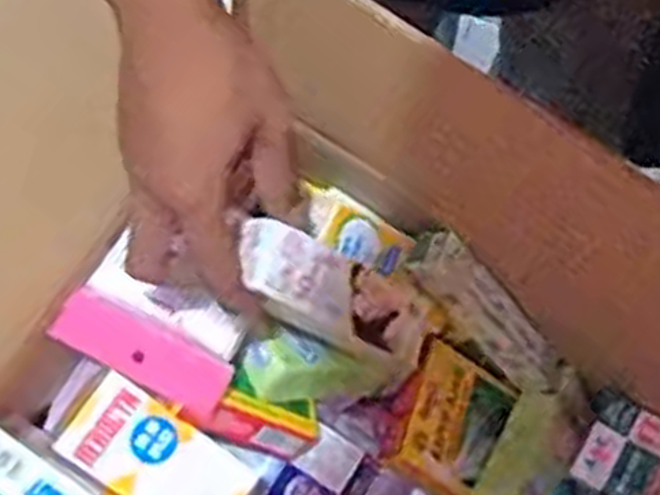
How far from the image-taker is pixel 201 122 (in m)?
0.455

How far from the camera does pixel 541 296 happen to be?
68.2cm

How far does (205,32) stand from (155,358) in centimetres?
21.1

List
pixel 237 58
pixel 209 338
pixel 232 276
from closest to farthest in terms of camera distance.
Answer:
pixel 237 58 < pixel 232 276 < pixel 209 338

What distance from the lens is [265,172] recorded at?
1.627 feet

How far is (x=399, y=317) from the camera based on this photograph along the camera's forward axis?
0.563 metres

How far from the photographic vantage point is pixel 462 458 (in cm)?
64.6

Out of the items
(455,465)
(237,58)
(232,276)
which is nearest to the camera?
(237,58)

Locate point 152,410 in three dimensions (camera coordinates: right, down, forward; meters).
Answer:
(-0.099, 0.091, 0.577)

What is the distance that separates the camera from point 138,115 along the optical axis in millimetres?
467

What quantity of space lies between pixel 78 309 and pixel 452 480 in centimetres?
25.0

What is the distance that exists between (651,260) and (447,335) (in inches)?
5.66

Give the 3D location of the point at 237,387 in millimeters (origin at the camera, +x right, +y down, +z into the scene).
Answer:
(-53, 81, 591)

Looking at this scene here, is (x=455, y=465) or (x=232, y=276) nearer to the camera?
(x=232, y=276)

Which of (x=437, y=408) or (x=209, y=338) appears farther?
(x=437, y=408)

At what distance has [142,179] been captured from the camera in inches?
18.81

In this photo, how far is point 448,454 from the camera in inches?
25.16

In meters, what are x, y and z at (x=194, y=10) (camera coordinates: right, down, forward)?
(-0.058, -0.101, 0.435)

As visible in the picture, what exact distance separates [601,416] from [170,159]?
35.0cm

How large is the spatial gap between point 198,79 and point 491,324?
275 millimetres

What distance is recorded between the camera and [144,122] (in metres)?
0.467

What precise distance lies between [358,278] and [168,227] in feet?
0.370

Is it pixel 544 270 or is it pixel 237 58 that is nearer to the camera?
pixel 237 58
